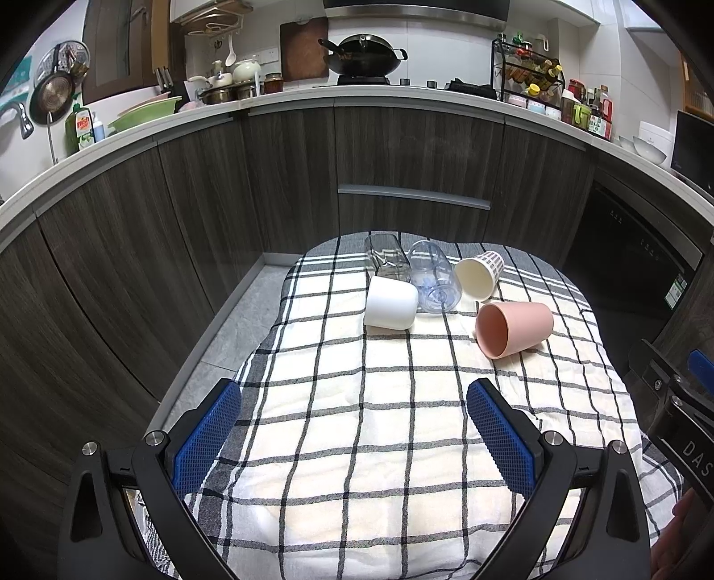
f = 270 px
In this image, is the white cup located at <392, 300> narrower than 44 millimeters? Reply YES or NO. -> NO
